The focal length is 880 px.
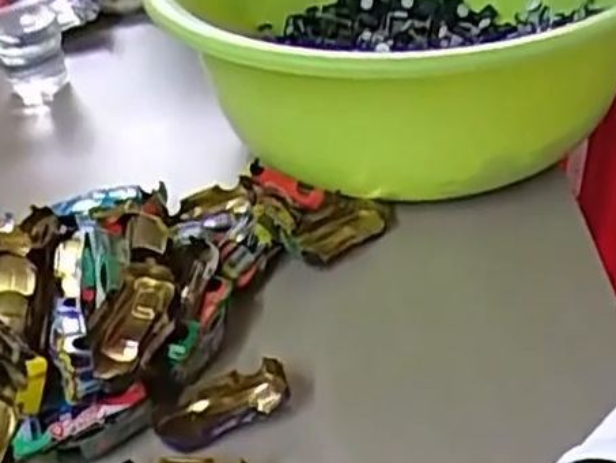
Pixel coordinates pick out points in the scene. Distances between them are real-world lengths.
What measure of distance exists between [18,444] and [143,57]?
0.468 m

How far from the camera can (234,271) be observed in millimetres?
473

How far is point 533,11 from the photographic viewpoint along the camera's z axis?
58.2 centimetres

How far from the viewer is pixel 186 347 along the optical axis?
16.29 inches

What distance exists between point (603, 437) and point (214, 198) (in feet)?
1.033

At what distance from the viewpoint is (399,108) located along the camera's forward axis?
440 mm

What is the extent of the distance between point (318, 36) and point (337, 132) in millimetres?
179

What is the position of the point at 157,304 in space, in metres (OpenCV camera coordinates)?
(-0.072, 0.035, 0.422)

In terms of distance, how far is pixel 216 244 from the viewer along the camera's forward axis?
480mm

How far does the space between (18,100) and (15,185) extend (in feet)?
0.339

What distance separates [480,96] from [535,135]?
64 millimetres

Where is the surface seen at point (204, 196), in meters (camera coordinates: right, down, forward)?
(-0.063, -0.020, 0.551)

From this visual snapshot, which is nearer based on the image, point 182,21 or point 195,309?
point 195,309

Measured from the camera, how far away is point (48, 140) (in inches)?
27.16

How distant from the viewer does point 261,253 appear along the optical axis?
48.5 cm

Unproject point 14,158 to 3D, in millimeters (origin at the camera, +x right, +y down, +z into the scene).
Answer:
(-211, -51, 653)

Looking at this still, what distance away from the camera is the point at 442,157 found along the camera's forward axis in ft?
1.551

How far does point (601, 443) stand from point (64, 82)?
1.792 ft

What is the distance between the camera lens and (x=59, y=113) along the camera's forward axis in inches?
27.70
